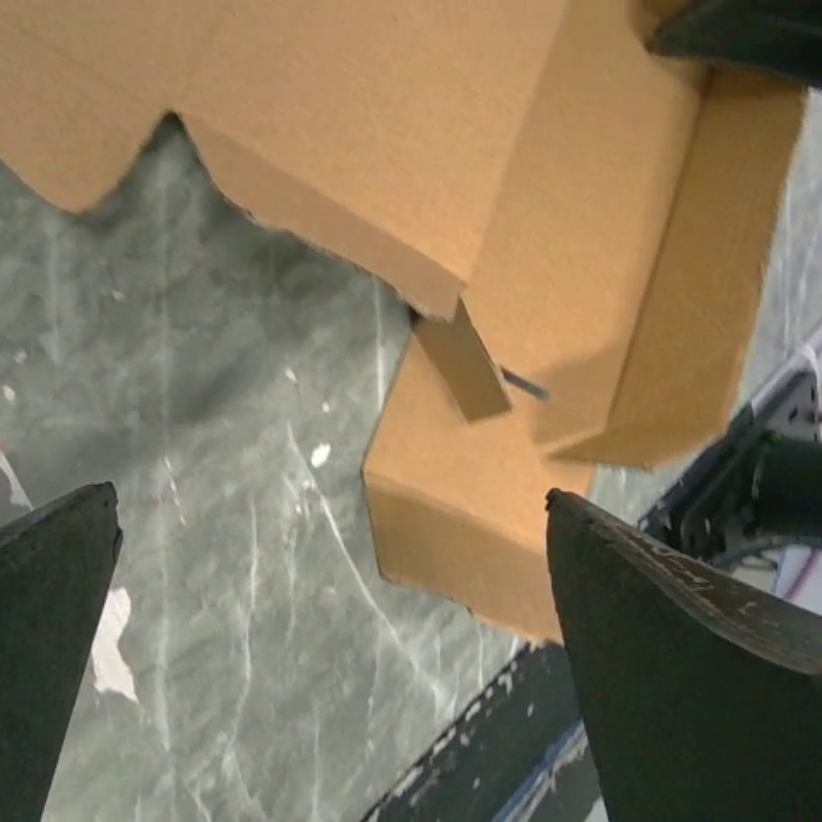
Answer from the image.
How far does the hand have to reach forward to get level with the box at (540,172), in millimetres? 166 mm
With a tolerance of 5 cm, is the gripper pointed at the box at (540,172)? No
